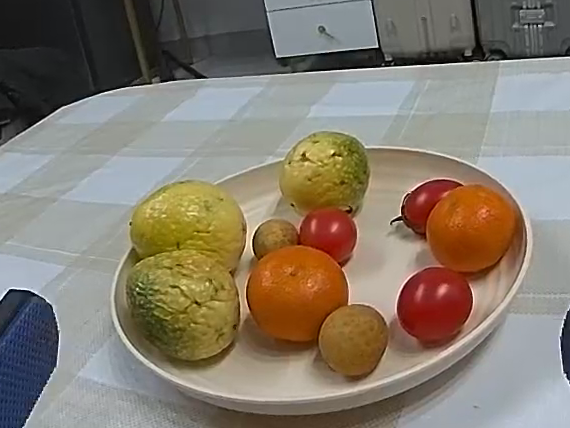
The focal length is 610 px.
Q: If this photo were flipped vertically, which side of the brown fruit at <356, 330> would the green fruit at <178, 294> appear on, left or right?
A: left
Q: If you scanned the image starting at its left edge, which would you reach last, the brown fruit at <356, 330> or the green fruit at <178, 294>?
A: the brown fruit
